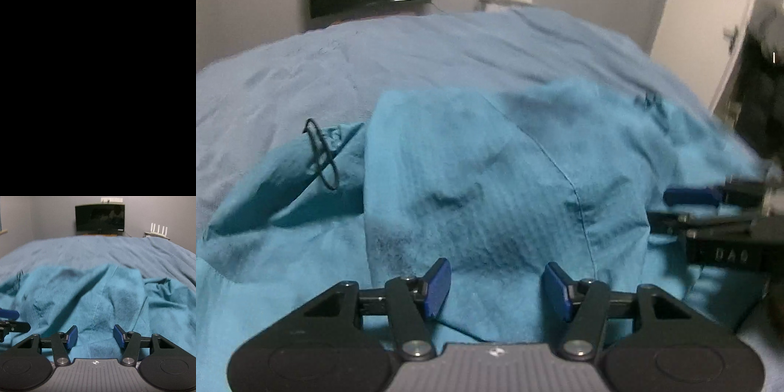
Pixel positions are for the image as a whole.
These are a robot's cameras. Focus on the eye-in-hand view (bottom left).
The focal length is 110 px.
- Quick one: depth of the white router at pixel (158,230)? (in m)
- About 1.43 m
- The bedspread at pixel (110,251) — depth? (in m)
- About 0.58 m
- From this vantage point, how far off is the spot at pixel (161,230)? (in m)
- About 1.41 m
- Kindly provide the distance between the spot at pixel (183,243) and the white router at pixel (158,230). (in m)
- About 0.51 m
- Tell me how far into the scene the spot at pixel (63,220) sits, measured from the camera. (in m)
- About 1.71 m
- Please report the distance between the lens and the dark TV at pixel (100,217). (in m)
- About 1.45 m
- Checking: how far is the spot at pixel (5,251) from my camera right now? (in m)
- About 1.45 m
